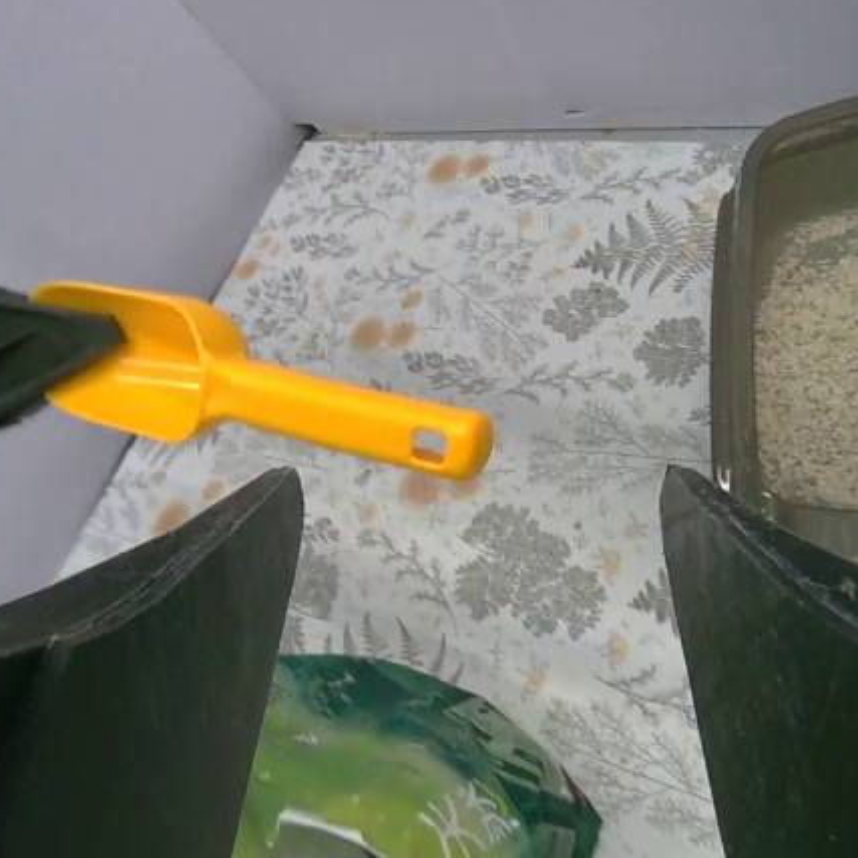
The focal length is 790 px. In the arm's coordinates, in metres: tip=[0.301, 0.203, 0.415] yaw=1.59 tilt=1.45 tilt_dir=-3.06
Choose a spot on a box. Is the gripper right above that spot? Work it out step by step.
Box: at (740, 294)
Going straight down, the gripper lands at: (803, 748)
Offset right in the image ≈ 0.026 m (as if seen from straight overhead; perspective puts the point's pixel left of the landing spot)
Offset up in the image ≈ 0.248 m
Image right, in the arm's axes = (cos(yaw), sin(yaw)) = (cos(1.59), sin(1.59)) = (-0.019, 1.000)
Image up, in the arm's axes = (-sin(yaw), cos(yaw)) = (-1.000, -0.019)
Move = offset right · image right + offset up · image up = 0.026 · (-0.019, 1.000) + 0.248 · (-1.000, -0.019) = (-0.248, 0.021) m
Goal = tip + move = (0.301, 0.203) + (-0.248, 0.021) = (0.053, 0.224) m
Length of the move = √((-0.248)² + 0.021²) = 0.249 m
Lined up (within 0.02 m)? 0.249 ≥ 0.02, so no
